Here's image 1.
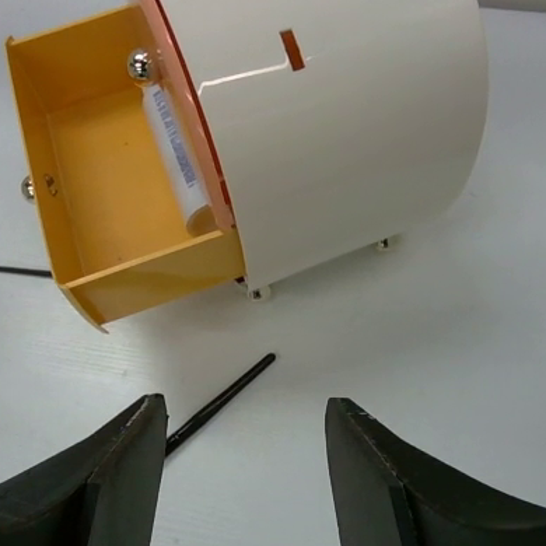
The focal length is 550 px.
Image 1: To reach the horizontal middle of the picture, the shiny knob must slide right.
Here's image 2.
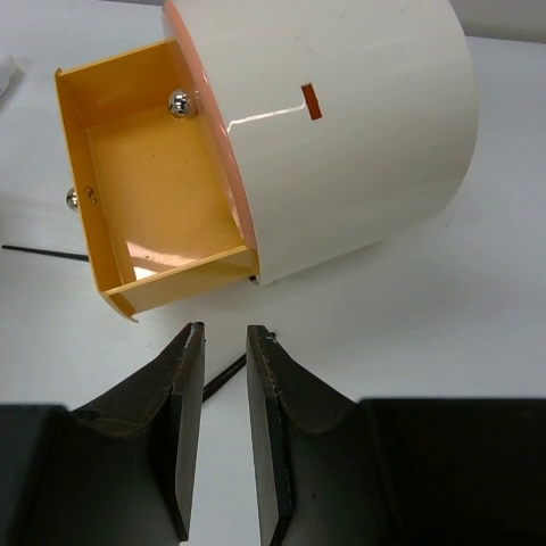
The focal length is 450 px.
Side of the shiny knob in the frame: left.
